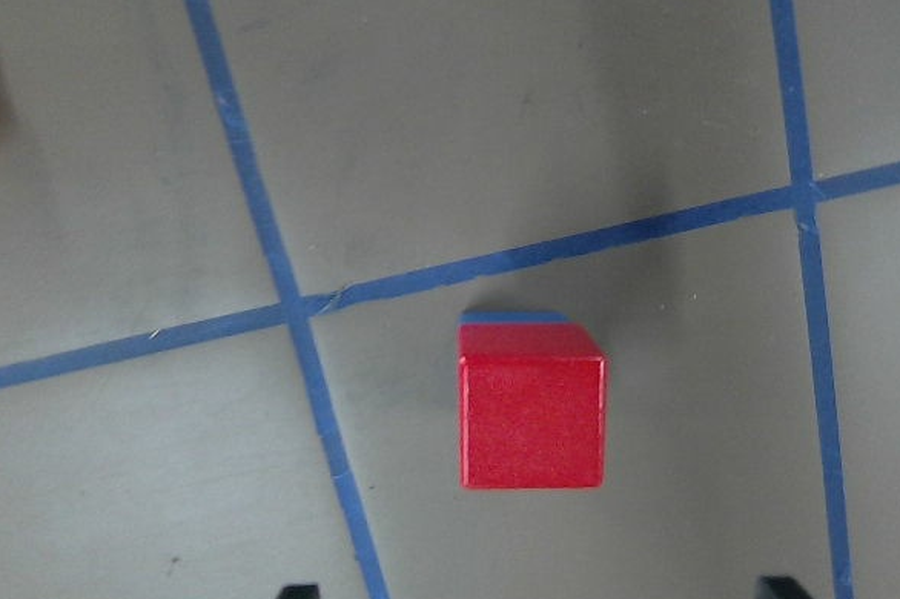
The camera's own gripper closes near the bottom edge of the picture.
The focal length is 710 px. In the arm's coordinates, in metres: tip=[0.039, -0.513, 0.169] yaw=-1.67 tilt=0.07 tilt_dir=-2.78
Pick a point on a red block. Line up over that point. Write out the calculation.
Red block: pixel (533, 384)
Where the gripper would land: (507, 462)
Offset right in the image ≈ 0.009 m
Offset up in the image ≈ 0.028 m
Image right, in the arm's axes = (cos(yaw), sin(yaw)) = (cos(-1.67), sin(-1.67)) = (-0.099, -0.995)
Image up, in the arm's axes = (-sin(yaw), cos(yaw)) = (0.995, -0.099)
Move = offset right × image right + offset up × image up = 0.009 × (-0.099, -0.995) + 0.028 × (0.995, -0.099) = (0.027, -0.012) m
Target = tip + move = (0.039, -0.513) + (0.027, -0.012) = (0.066, -0.525) m
Distance to move = √(0.027² + (-0.012)²) = 0.030 m
Lined up to begin with (within 0.02 m)? 0.030 ≥ 0.02, so no
